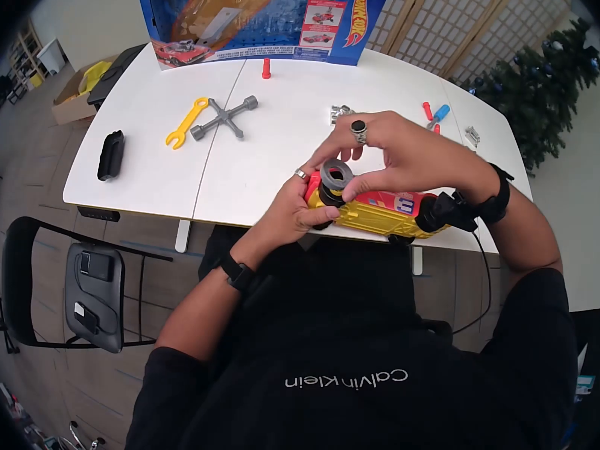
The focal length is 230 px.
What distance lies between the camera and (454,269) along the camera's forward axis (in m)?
1.204

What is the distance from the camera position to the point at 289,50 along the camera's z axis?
0.449 meters

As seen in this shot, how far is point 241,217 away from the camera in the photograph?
0.369 metres

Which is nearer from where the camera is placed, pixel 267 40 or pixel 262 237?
pixel 262 237

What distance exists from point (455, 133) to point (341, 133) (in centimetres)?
50.6

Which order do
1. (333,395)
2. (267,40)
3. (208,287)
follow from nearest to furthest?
(333,395) < (208,287) < (267,40)

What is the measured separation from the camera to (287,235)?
310mm

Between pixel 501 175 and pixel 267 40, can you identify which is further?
pixel 267 40

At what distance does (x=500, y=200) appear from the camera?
181mm

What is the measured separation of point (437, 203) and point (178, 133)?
0.457 m

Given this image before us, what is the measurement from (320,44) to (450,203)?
47.1cm

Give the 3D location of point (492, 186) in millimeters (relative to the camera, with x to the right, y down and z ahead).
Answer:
(195, -40, 172)

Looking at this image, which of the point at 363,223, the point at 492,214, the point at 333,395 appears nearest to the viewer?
the point at 333,395

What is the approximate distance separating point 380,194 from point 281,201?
0.130m

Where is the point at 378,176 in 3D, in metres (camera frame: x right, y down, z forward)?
(0.077, -0.048, 0.216)

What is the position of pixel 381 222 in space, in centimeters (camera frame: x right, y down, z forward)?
(12.0, -0.4, 32.6)

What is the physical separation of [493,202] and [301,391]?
0.918 feet

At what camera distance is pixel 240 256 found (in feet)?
1.017

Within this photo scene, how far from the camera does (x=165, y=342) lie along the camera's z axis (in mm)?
270

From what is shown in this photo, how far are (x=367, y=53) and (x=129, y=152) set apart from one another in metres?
0.660

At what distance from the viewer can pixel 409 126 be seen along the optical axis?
17.9 cm

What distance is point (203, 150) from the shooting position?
0.389 metres
